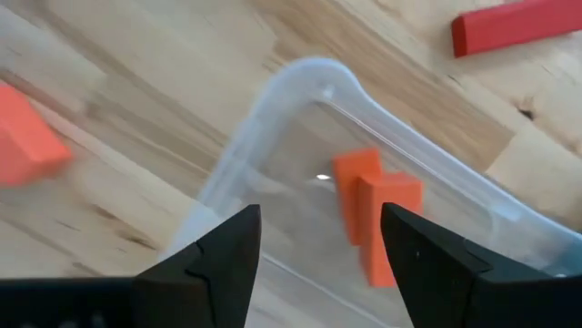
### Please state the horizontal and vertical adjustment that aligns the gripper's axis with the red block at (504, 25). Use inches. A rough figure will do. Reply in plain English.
Aligning the claw with the red block at (504, 25) in the gripper's own frame takes 5 in to the right and 3 in up.

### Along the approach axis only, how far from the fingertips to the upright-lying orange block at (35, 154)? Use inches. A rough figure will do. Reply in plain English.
Measured along the approach axis, the fingertips are short of the upright-lying orange block at (35, 154) by 3 in.

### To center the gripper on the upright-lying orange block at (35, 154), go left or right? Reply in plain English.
The upright-lying orange block at (35, 154) lies to the gripper's left.

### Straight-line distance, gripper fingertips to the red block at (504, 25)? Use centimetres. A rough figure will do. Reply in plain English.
Distance from the claw tips to the red block at (504, 25) is estimated at 17 cm.

